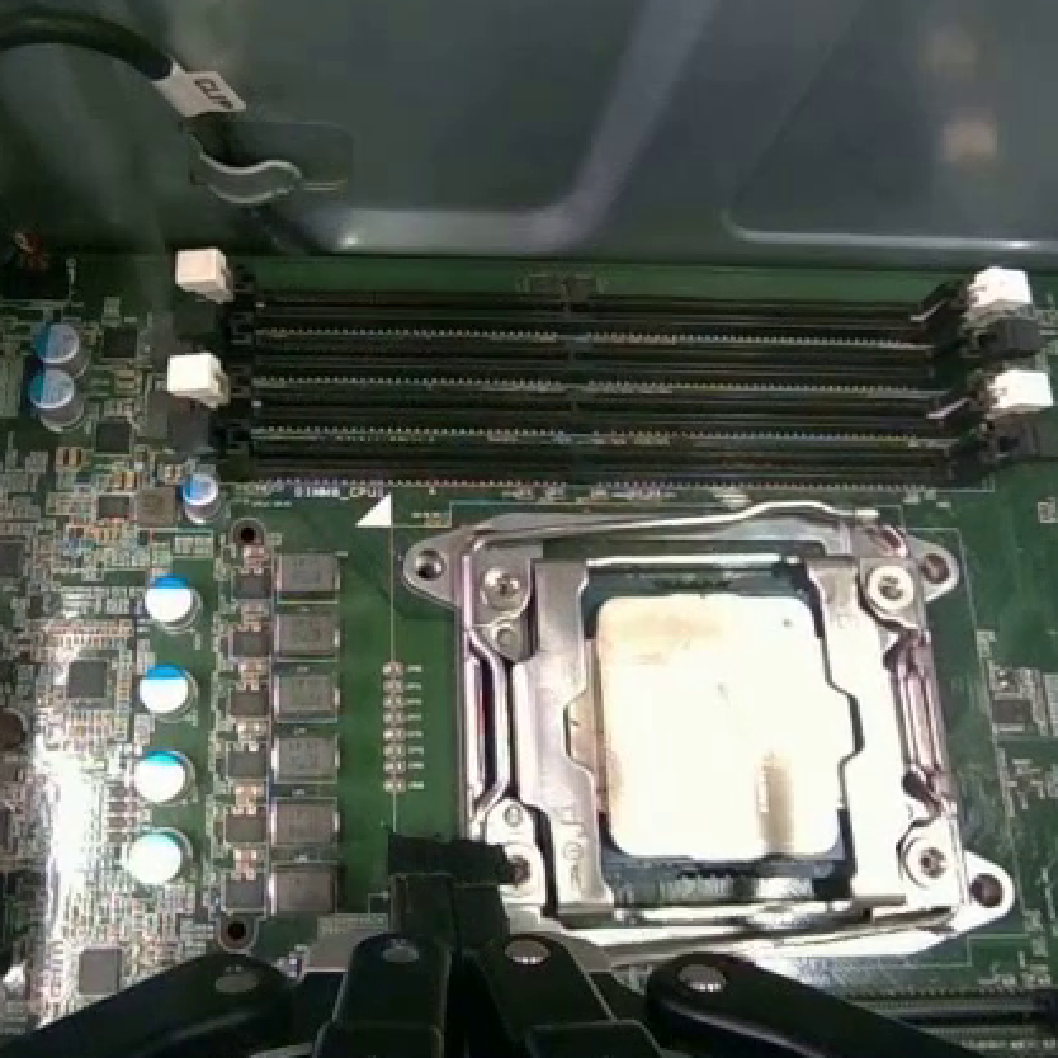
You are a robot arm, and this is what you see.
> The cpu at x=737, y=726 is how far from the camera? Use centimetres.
Depth: 17.0 cm.
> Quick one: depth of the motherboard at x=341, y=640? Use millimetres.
179 mm from the camera.
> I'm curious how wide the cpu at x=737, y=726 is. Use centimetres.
Around 4.6 cm across.
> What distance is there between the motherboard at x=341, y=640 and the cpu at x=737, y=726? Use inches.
Looks like 2.7 in.
